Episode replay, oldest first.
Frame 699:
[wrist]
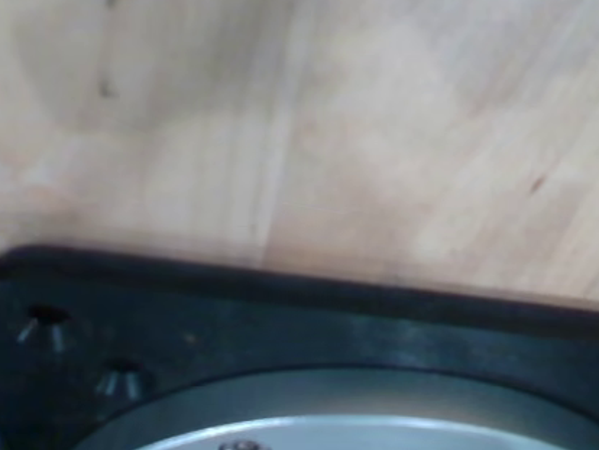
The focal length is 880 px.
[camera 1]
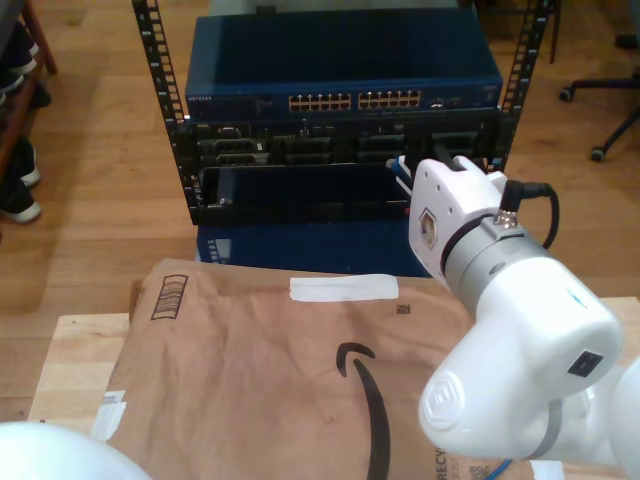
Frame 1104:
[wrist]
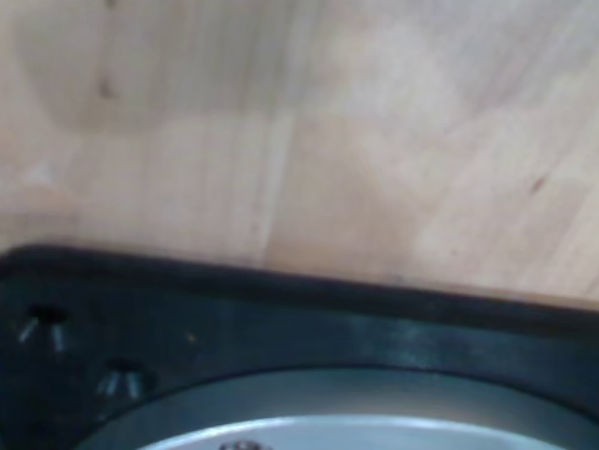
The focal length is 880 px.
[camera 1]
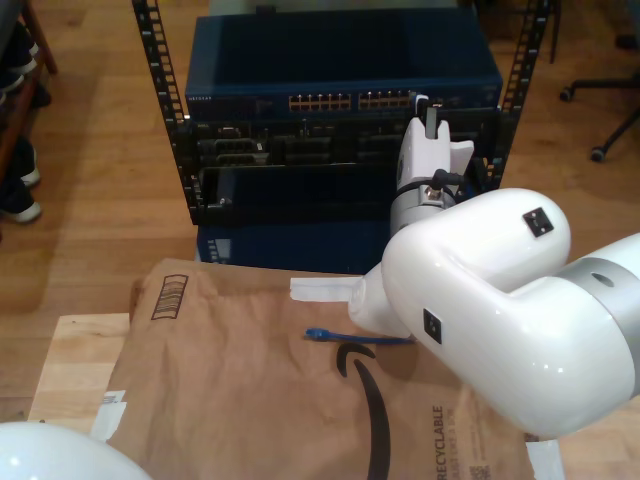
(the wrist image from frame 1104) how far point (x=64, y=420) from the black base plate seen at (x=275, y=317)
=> 46 mm
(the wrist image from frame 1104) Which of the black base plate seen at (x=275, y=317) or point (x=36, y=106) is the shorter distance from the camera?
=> Point (x=36, y=106)
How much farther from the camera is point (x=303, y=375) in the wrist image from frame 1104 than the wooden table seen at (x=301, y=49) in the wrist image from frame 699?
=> 38 mm
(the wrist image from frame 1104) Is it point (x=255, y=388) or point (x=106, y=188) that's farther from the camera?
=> Point (x=255, y=388)
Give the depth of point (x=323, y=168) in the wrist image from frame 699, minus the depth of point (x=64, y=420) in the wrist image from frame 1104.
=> -35 mm
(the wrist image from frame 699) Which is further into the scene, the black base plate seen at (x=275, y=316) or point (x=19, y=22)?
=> The black base plate seen at (x=275, y=316)
